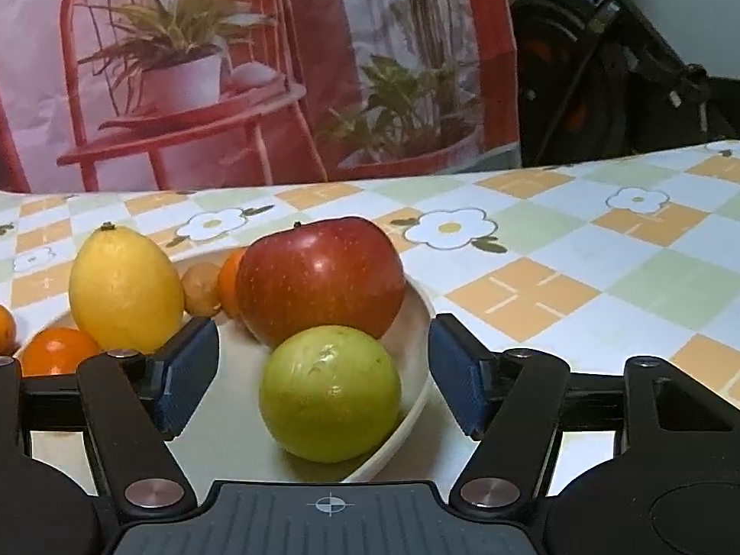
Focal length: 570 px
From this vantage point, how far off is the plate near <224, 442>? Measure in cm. 20.0
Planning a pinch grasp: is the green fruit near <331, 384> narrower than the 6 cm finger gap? yes
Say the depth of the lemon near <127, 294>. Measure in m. 0.241
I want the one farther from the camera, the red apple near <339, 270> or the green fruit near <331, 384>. red apple
